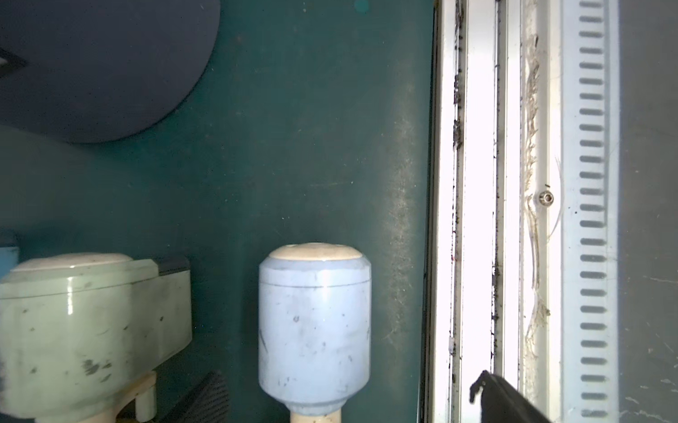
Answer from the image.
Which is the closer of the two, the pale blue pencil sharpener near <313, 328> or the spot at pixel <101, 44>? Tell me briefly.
Closer: the pale blue pencil sharpener near <313, 328>
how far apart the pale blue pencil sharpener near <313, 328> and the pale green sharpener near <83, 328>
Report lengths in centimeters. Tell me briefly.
Around 10.5 centimetres, point to point.
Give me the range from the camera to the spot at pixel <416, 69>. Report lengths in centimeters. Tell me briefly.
22.7 centimetres, roughly.
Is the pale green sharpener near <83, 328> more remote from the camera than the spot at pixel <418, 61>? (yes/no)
No
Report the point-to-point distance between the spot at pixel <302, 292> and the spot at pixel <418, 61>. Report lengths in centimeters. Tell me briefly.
~18.5 centimetres
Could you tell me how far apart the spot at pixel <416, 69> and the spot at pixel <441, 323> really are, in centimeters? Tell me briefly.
Roughly 17.5 centimetres in a straight line.
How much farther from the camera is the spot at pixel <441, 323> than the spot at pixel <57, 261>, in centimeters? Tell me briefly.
About 6.4 centimetres.
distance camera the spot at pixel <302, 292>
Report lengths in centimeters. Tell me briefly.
13.1 centimetres from the camera.
